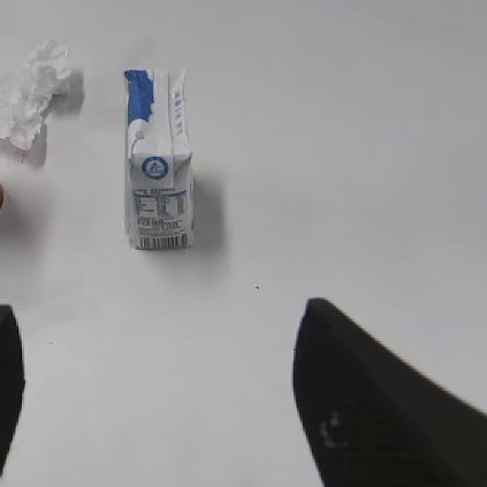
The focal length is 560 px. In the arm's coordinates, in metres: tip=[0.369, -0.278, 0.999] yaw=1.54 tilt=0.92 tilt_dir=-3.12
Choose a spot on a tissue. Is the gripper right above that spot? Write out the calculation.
Tissue: pixel (6, 107)
Going straight down, the gripper lands at: (182, 463)
Gap right in the picture ≈ -0.124 m
Gap up in the picture ≈ 0.249 m
Picture right, in the arm's axes = (cos(yaw), sin(yaw)) = (cos(1.54), sin(1.54)) = (0.031, 1.000)
Picture up, in the arm's axes = (-sin(yaw), cos(yaw)) = (-1.000, 0.031)
Move = gap right × picture right + gap up × picture up = -0.124 × (0.031, 1.000) + 0.249 × (-1.000, 0.031) = (-0.253, -0.116) m
Goal = tip + move = (0.369, -0.278) + (-0.253, -0.116) = (0.116, -0.394) m
Distance to move = √((-0.253)² + (-0.116)²) = 0.278 m
Lined up (within 0.02 m)? 0.278 ≥ 0.02, so no
